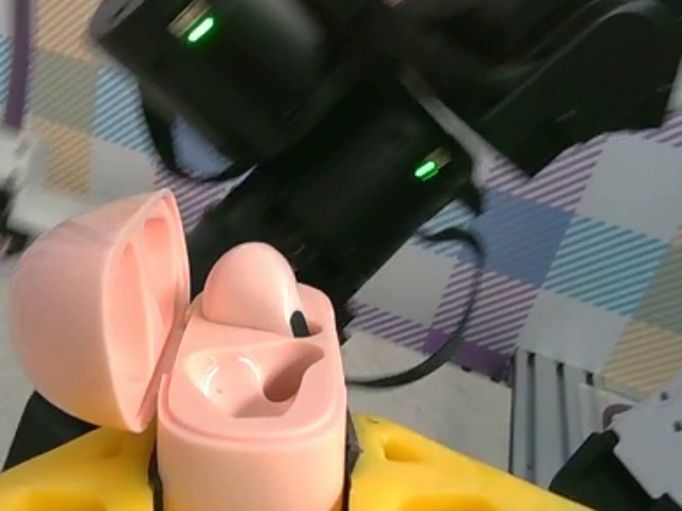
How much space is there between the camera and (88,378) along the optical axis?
6.5 cm

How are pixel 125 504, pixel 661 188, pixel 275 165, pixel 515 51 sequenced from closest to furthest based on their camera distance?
1. pixel 125 504
2. pixel 515 51
3. pixel 275 165
4. pixel 661 188

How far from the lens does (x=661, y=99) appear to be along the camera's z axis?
219 mm

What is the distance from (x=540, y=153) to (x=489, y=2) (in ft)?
0.15

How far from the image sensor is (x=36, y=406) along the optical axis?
19.9 cm

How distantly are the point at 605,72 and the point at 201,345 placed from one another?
0.15 metres

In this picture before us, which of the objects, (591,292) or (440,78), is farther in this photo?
(591,292)

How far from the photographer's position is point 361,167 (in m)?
0.21

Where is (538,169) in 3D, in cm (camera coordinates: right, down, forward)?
(5.7, -2.6, 20.9)

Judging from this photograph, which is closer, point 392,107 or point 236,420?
point 236,420

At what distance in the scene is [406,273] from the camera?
2.510ft

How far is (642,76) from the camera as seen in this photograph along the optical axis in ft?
0.65

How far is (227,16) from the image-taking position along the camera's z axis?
6.71 inches

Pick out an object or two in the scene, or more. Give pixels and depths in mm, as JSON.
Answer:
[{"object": "open pink charging case", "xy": [243, 462], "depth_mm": 64}]

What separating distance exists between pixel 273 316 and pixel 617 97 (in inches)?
5.92

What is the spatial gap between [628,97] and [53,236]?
0.576 ft

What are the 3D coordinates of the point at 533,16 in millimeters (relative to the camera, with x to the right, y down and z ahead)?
(52, -65, 191)

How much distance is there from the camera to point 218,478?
0.07m
